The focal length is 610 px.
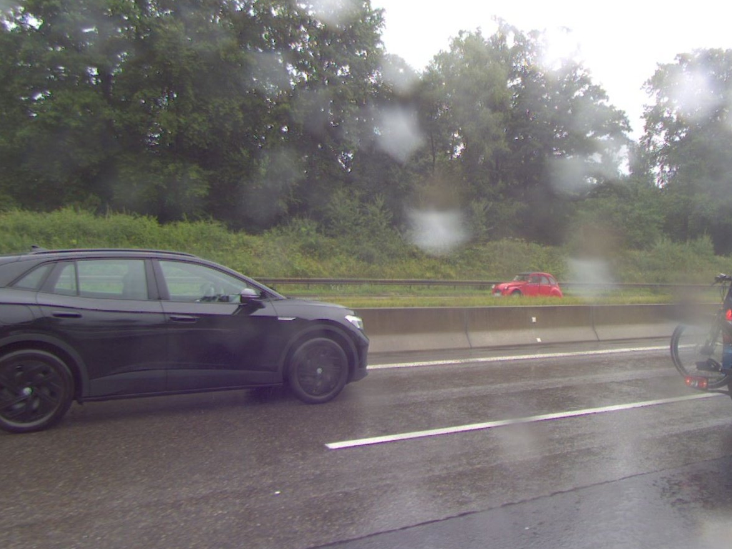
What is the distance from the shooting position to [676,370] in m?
5.47

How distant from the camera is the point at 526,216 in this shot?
60.7 metres

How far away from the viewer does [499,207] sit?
5561cm

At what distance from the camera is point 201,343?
637 centimetres

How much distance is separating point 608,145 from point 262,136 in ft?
103

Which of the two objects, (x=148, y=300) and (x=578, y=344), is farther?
(x=578, y=344)

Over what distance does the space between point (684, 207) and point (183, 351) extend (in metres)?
77.2

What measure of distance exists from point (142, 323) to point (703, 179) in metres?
74.9

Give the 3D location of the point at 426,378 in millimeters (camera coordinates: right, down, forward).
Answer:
(1165, 1869, 11525)

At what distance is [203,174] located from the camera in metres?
43.6

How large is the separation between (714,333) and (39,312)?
617 cm

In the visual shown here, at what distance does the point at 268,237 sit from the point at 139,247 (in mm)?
7678

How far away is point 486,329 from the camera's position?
12037 millimetres

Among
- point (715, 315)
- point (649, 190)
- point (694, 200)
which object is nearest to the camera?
point (715, 315)

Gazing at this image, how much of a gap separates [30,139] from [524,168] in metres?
41.0

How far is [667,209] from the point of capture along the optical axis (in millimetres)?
71461

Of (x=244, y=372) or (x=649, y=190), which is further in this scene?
(x=649, y=190)

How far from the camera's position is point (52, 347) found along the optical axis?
5732 millimetres

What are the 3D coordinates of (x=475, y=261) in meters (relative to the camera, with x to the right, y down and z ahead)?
(8.05, -0.93, 44.52)

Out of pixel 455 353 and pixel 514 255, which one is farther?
pixel 514 255

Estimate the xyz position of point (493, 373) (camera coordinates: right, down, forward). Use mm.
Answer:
(2559, 1919, 12191)

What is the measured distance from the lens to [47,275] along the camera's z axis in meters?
7.04

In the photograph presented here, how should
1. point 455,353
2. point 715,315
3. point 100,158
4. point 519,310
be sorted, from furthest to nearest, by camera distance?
1. point 100,158
2. point 519,310
3. point 455,353
4. point 715,315
